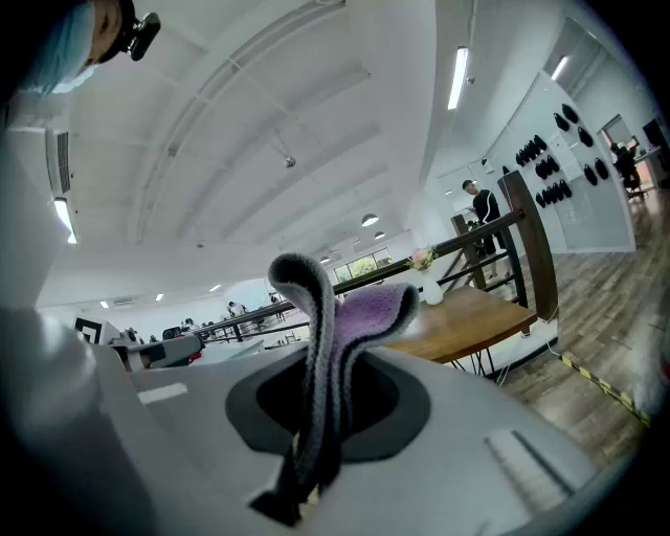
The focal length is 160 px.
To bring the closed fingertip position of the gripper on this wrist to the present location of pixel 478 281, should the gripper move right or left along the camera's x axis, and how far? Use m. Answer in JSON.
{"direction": "right", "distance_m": 2.369}

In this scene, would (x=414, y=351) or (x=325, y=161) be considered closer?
(x=414, y=351)

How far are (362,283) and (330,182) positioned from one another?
4098mm

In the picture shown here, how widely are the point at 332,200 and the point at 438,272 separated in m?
4.07

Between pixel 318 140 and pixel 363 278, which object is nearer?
pixel 363 278

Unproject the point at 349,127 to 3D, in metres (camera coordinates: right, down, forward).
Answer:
(0.370, -3.028, 2.785)

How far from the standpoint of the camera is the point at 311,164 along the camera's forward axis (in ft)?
11.69

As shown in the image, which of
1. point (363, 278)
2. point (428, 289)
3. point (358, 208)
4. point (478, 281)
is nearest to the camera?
point (428, 289)

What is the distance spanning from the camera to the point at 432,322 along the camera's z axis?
641 mm

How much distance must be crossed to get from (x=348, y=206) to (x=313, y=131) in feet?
10.78

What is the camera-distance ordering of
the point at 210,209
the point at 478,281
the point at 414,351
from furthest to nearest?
the point at 210,209, the point at 478,281, the point at 414,351

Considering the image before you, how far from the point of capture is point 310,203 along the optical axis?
4.98 m

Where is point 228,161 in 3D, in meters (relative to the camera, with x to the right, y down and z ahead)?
(-2.115, -2.146, 2.559)

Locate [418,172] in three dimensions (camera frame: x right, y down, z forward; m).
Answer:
(1.497, -1.639, 2.322)

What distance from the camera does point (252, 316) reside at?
5.508 feet

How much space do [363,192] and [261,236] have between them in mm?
4103

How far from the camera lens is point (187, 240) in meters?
3.79

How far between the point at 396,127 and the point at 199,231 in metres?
5.66

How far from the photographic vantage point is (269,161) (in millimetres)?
3041

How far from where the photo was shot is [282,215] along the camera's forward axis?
501.7 cm

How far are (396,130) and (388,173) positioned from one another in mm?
2580

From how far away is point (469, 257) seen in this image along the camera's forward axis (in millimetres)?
2075

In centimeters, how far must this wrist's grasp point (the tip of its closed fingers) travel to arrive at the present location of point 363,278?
111.8

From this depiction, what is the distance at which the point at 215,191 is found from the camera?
3.05 metres

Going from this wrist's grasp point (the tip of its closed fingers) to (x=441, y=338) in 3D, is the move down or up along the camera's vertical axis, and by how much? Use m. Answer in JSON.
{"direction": "down", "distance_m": 0.219}

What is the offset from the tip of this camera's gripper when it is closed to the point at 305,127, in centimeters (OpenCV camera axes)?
(-52.6, -281.3, 241.8)

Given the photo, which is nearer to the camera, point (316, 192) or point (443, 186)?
point (443, 186)
